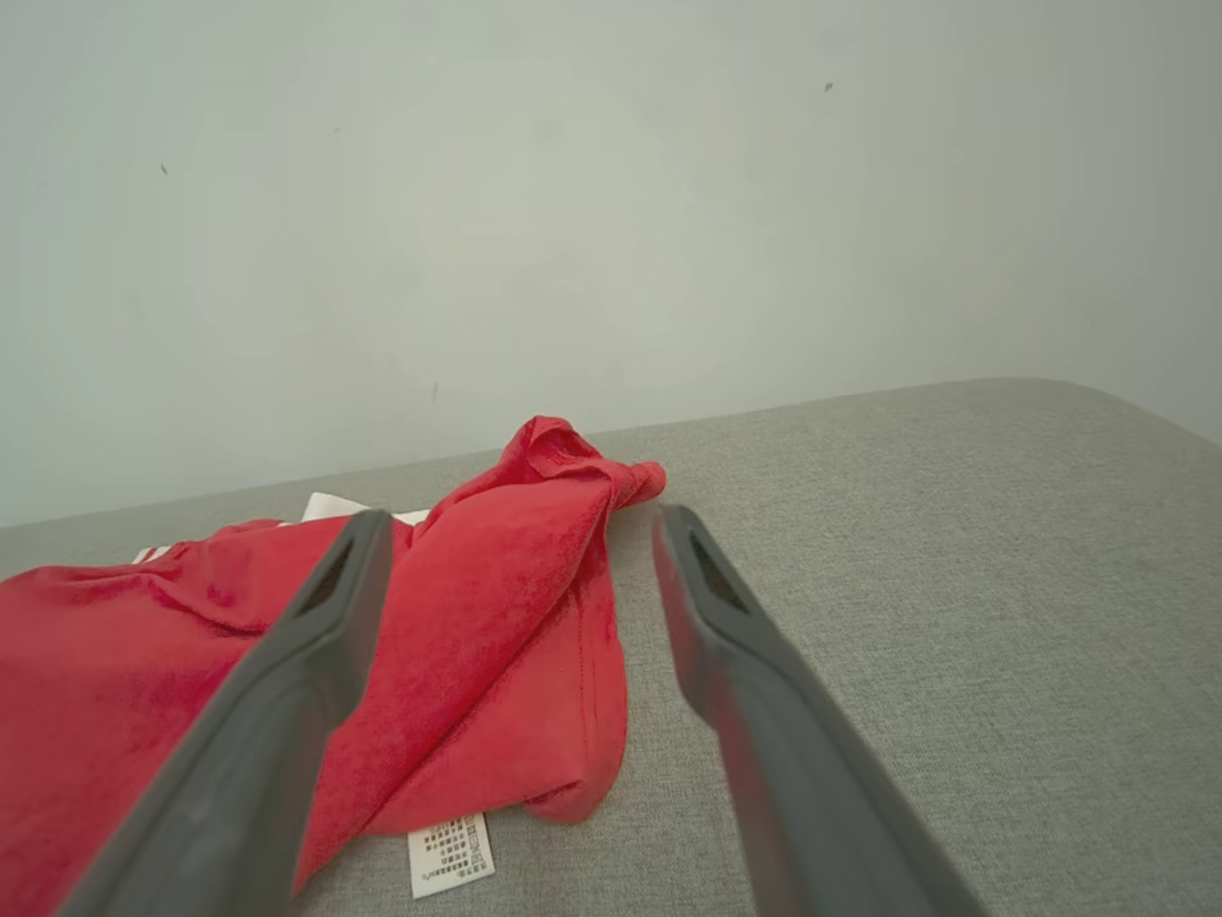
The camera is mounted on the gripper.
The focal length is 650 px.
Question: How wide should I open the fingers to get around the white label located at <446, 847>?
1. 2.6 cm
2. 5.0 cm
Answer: 1

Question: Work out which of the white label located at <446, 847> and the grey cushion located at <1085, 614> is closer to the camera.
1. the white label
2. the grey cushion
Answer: 1

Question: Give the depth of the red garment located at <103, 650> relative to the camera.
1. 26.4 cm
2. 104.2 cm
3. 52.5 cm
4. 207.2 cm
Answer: 1

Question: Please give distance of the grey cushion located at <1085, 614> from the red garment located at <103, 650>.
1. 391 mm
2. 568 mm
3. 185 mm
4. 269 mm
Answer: 1

